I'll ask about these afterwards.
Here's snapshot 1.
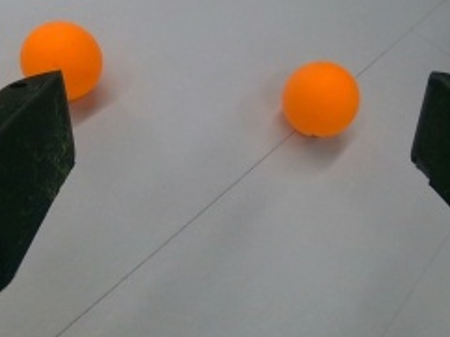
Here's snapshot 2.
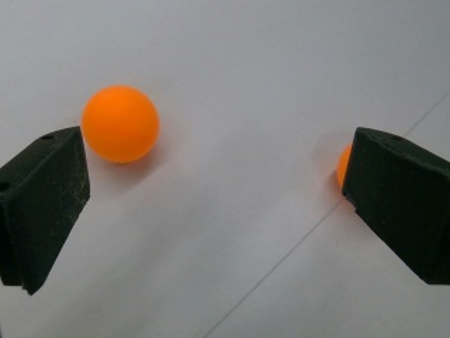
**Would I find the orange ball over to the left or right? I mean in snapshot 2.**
left

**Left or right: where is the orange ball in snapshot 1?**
right

